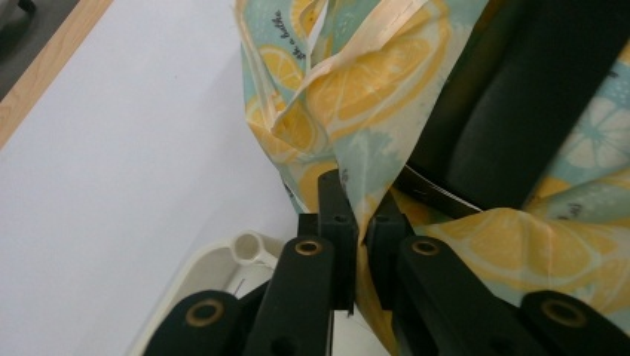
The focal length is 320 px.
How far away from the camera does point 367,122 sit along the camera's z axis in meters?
0.084

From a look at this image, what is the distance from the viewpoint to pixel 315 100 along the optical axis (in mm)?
95

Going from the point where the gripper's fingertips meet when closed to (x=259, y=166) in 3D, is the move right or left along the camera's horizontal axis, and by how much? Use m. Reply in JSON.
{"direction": "left", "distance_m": 0.045}

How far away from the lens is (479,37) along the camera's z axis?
0.137m

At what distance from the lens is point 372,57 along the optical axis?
84 millimetres

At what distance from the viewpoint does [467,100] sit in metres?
0.130

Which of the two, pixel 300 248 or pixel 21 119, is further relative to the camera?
pixel 21 119

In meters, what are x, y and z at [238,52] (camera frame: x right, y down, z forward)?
(-0.057, -0.093, 0.237)

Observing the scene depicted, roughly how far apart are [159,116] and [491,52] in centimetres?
21.7

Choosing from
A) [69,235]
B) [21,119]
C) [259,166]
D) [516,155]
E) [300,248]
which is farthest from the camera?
[21,119]

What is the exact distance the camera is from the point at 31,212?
0.244 metres

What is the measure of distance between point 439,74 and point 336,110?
0.028 meters

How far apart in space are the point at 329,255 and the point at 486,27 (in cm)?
12.6

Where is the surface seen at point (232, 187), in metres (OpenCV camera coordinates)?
(-0.053, 0.006, 0.207)

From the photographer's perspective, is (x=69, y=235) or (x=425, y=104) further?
(x=69, y=235)

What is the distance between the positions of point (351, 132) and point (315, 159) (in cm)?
2.9

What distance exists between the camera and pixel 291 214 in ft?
0.630

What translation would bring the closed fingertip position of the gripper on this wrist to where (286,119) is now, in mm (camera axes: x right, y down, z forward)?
(-20, -28, 1)

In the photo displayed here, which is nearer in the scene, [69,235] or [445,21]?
[445,21]

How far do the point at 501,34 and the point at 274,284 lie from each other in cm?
13.7

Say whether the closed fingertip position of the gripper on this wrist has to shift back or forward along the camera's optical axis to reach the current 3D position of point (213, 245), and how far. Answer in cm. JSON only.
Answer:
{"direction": "forward", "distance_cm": 4.4}

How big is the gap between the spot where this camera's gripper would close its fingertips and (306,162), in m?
0.019

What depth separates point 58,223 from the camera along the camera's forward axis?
235 millimetres

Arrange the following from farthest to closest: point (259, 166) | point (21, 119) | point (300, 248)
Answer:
point (21, 119) → point (259, 166) → point (300, 248)

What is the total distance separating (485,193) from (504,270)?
0.139 feet

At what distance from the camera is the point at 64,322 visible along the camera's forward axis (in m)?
0.210

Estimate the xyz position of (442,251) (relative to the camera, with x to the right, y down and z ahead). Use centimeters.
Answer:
(2.7, 1.6, 6.9)
